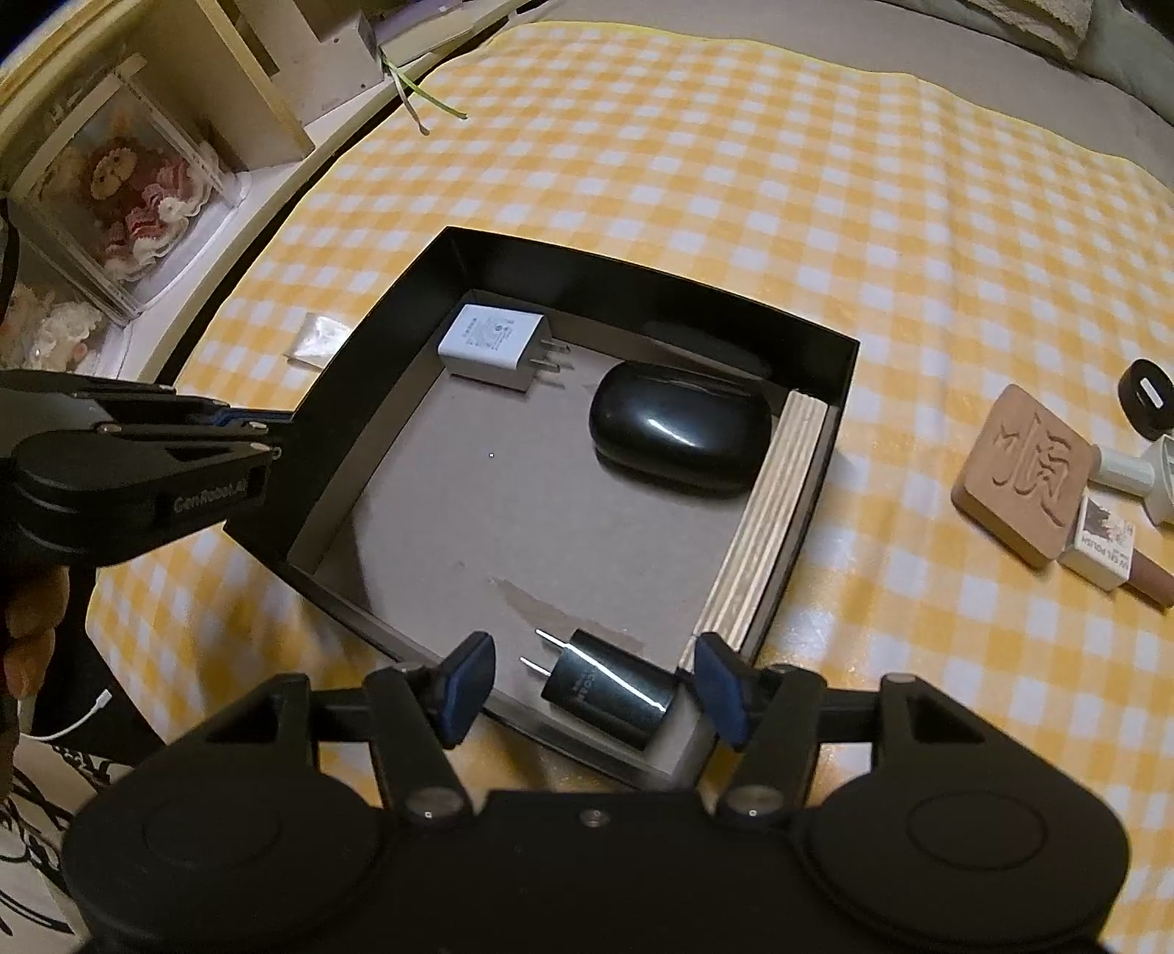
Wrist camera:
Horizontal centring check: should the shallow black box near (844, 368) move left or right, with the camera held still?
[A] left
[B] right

A

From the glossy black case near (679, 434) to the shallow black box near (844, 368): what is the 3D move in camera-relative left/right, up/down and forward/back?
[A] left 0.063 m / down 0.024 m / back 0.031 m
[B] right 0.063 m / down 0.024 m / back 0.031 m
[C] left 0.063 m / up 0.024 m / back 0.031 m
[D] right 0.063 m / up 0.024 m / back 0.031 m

D

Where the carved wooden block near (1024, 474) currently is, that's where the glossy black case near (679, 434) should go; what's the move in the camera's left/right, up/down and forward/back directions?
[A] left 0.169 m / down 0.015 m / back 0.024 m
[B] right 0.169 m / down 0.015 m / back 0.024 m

B

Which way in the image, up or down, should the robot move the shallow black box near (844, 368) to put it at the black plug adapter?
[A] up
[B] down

B

